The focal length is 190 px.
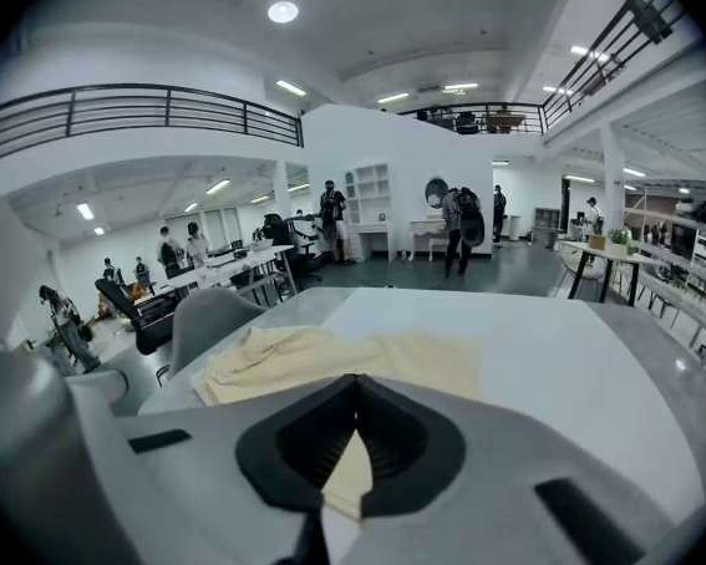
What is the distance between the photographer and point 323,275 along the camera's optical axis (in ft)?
10.829

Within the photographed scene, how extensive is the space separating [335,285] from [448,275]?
1.709 meters

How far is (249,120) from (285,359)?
15.870 feet

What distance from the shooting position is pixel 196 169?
2.784m

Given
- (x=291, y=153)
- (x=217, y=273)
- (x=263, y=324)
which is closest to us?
(x=263, y=324)

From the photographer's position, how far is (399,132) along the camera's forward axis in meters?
3.016

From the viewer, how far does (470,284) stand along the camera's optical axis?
2.263 metres

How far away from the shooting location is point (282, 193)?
12.395ft

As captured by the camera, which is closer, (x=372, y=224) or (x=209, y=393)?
(x=209, y=393)

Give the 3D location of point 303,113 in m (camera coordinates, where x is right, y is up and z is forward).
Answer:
(-1.346, 4.494, 3.925)

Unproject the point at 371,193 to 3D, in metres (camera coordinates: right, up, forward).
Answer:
(0.382, 1.843, 3.658)

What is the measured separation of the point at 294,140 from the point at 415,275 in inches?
176.76

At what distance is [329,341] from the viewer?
37.3cm

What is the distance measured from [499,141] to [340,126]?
3.882 meters

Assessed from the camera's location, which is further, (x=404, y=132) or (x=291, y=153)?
(x=291, y=153)

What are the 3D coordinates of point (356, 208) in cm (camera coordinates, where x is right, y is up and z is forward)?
(7.8, 160.7, 390.9)

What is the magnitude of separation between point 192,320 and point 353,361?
2.308 feet

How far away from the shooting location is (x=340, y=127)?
341.7 cm

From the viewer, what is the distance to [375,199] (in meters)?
3.711

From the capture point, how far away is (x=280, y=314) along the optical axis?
1.779ft

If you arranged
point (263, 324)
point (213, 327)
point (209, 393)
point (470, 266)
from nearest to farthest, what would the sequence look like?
point (209, 393) → point (263, 324) → point (213, 327) → point (470, 266)

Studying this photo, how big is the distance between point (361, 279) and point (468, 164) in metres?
2.881

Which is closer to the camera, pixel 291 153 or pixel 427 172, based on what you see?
pixel 427 172
